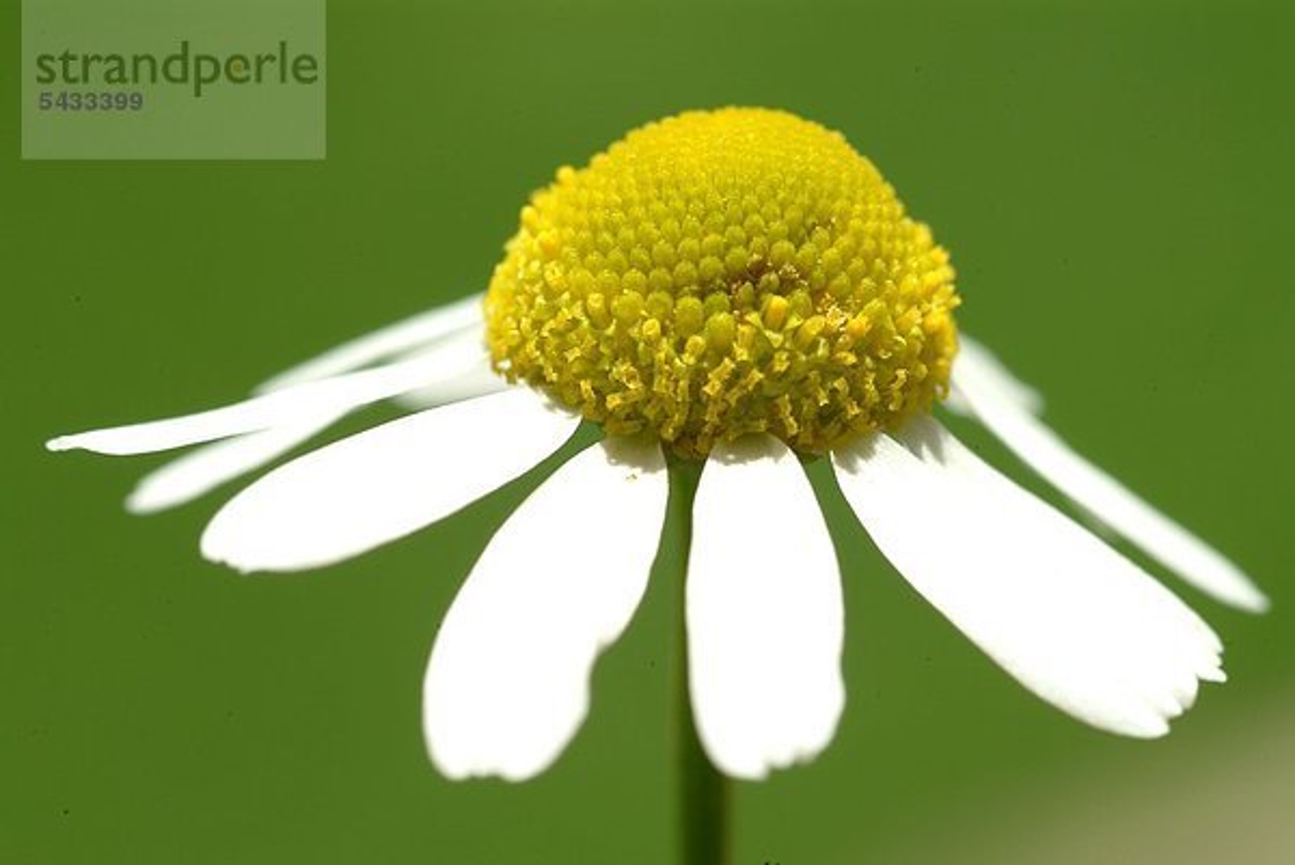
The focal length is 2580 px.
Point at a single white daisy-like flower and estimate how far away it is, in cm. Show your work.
Position in the image: (732, 385)
Endpoints: (50, 445), (1259, 592)
Apparent size = sqrt((1259 - 50)^2 + (592 - 445)^2) = 1218 px
Physical size: about 1.9 cm
Distance from the camera = focal length * physical size / apparent size = 2580 * 1.9 / 1218 = 4.0 cm
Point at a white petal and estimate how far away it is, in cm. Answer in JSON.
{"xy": [283, 402], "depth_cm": 4.4}
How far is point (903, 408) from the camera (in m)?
0.042
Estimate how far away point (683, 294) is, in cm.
4.1
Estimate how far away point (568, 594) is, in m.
0.038
